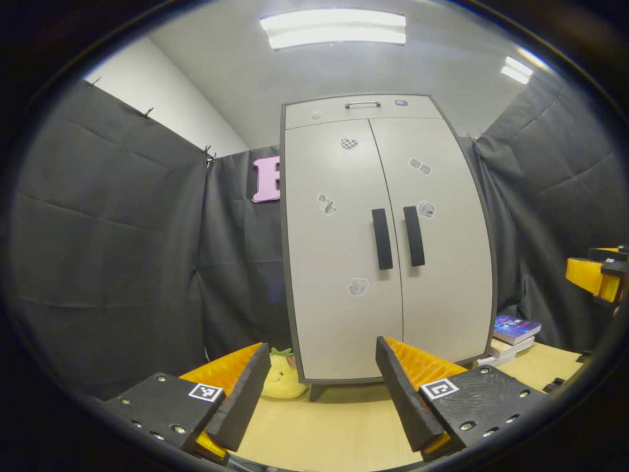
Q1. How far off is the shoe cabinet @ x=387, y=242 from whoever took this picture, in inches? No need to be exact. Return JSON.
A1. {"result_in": 17}

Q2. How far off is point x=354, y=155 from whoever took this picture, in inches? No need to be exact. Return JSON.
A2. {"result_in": 21}

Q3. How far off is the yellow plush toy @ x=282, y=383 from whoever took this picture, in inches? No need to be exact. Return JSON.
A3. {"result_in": 20}

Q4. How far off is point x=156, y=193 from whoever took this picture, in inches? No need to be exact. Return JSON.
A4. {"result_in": 35}

